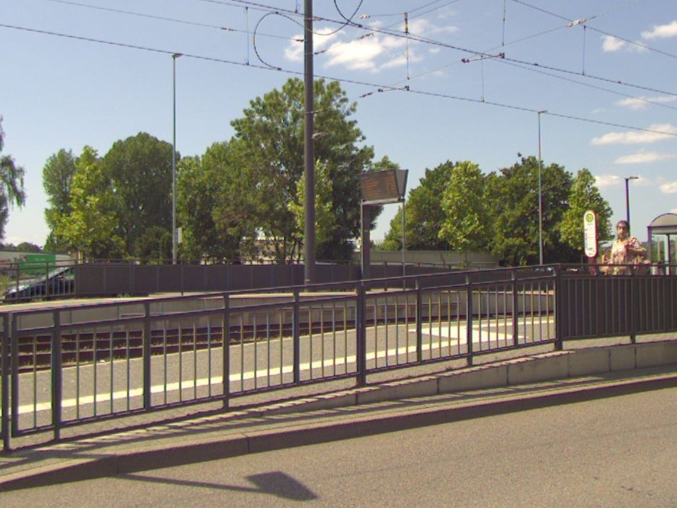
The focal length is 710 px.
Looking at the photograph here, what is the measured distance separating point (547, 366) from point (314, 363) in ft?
8.82

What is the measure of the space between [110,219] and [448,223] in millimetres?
23844

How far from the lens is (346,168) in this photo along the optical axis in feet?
199

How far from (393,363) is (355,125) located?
54.7 m

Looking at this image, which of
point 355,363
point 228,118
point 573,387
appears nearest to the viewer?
point 355,363

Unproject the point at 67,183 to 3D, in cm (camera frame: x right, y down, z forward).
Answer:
(-1360, -337, 3484)

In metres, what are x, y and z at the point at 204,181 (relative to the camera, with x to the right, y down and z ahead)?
(-11.94, -6.12, 62.44)

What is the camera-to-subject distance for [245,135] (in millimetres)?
58589

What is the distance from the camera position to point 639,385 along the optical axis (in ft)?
26.4

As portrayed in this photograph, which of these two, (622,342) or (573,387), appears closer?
(573,387)

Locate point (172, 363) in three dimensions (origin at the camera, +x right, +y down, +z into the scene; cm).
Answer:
(-183, 115, 770)

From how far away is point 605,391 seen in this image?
25.6 ft

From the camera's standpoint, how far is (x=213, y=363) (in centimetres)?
759

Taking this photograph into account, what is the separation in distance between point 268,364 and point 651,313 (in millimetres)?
5224

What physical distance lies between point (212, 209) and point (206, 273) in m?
41.8

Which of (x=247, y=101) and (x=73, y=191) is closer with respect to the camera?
(x=73, y=191)

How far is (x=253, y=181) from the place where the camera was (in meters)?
62.1

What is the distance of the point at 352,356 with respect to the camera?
674cm

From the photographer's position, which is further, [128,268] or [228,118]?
[228,118]

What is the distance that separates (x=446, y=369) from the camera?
23.7ft

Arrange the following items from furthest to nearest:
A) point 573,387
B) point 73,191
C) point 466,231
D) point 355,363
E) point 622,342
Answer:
point 466,231 > point 73,191 > point 622,342 > point 573,387 > point 355,363

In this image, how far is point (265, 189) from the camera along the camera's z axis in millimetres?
61783

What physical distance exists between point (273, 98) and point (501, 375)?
55.1 metres
